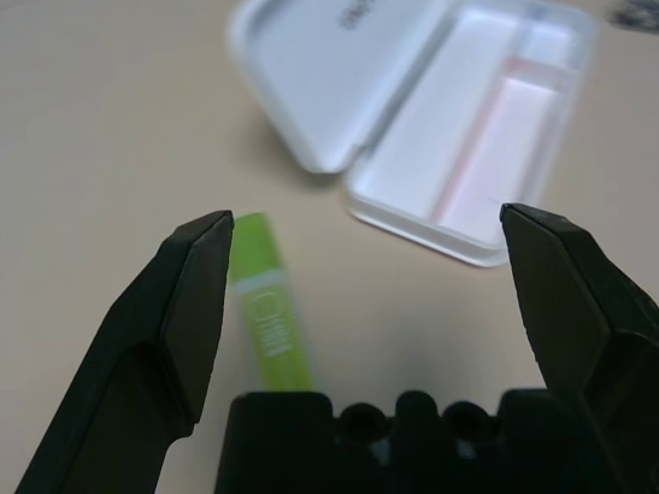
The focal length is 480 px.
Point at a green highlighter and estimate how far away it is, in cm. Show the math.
Pixel: (257, 274)
Edges: (243, 312), (292, 299)
Span in pixels = √((292 − 243)² + (312 − 299)²) = 51 px
Real span ≈ 2.2 cm
Depth = focal length × real span ÷ span in pixels = 480 × 2.2 ÷ 51 = 20.7 cm
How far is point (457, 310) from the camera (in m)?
0.203
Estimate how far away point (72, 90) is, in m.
0.300
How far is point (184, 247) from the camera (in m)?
0.096
